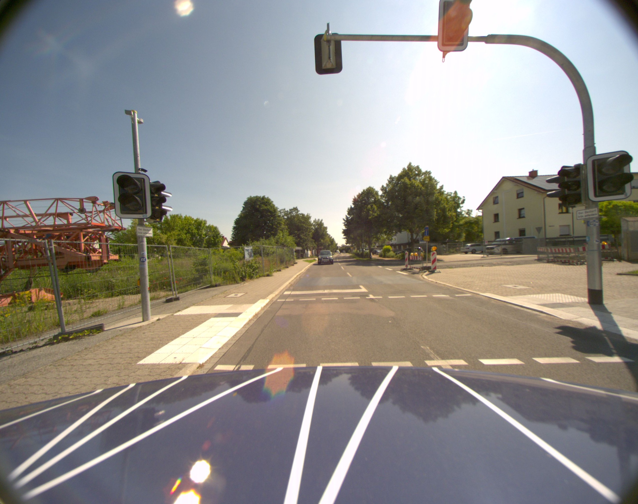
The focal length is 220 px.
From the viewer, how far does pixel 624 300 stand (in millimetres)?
5851

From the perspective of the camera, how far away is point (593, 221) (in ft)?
57.0

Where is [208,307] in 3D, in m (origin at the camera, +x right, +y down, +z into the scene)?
(-3.46, 1.63, 6.93)

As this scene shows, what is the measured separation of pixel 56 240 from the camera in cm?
770

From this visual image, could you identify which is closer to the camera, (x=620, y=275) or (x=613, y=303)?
(x=613, y=303)

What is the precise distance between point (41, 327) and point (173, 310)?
8.91 feet

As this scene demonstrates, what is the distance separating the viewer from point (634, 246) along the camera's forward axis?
1226 centimetres

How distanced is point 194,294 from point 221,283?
1399 mm

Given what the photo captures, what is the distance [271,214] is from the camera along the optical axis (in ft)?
159

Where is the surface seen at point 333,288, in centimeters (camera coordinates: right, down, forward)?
(58, 147, 968)

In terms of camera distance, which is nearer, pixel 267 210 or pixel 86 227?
pixel 86 227

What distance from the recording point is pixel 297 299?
787 centimetres

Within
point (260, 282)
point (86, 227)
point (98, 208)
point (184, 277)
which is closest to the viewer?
point (86, 227)

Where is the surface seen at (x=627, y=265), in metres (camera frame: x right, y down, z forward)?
(16.27, 0.57, 11.87)

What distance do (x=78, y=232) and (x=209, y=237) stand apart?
61.3 meters

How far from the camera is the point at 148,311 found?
739 cm

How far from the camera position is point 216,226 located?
2564 inches

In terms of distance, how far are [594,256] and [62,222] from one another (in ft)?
91.0

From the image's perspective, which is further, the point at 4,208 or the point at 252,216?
the point at 252,216

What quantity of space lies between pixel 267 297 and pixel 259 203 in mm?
43638

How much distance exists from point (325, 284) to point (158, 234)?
170ft

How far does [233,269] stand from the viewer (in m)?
12.7

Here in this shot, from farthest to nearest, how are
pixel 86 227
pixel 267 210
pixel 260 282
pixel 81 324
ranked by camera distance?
pixel 267 210 → pixel 260 282 → pixel 86 227 → pixel 81 324
